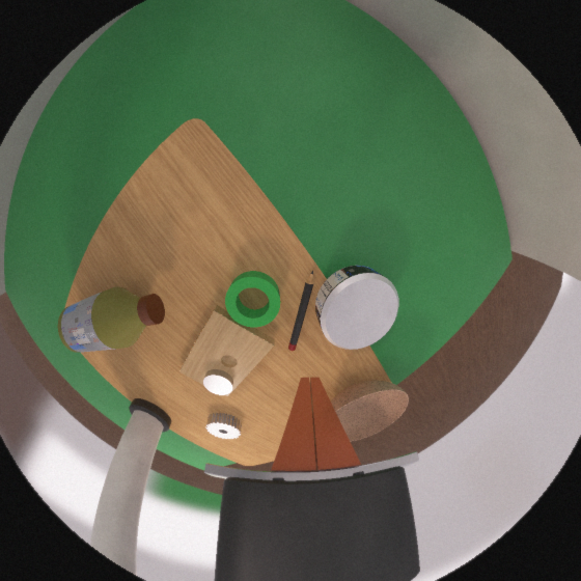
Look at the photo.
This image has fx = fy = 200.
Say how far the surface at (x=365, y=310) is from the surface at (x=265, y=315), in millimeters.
96

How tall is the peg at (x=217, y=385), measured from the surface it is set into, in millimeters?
10

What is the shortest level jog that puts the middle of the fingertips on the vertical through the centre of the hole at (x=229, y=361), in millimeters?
97

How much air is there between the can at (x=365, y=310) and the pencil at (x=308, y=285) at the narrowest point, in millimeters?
7

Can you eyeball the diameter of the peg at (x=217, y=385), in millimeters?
37

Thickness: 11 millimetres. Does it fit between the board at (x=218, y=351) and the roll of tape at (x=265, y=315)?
nope

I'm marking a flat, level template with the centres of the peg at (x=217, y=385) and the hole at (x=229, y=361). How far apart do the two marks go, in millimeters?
38

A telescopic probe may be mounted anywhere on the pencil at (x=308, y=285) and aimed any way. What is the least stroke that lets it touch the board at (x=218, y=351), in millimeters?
17

